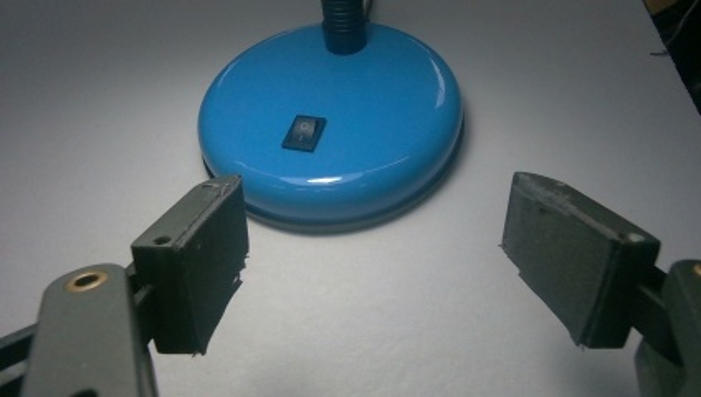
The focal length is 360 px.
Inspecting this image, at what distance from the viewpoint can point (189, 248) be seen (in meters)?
0.07

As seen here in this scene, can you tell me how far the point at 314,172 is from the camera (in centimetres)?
15.7

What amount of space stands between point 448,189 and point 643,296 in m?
0.11

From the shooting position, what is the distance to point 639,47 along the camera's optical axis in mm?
227

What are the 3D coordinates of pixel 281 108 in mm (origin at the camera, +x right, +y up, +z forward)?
(-34, 45, 179)

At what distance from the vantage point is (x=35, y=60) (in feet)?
0.89

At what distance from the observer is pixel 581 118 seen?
19.6 cm

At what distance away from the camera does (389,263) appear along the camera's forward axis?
0.16 meters

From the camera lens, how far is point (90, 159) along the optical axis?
0.675 ft

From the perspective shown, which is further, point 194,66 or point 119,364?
point 194,66

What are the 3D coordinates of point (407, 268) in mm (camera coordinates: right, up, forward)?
(25, -30, 154)

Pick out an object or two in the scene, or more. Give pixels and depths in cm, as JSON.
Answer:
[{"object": "black rocker switch", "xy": [303, 131], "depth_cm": 16.6}]

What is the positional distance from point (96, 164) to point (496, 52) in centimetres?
25.4

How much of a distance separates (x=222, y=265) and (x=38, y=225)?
0.16 meters

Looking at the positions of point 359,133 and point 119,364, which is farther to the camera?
point 359,133

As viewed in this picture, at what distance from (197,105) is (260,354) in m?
0.16

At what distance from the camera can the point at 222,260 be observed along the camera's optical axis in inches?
3.22

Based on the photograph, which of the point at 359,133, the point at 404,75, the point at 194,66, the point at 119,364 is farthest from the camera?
the point at 194,66
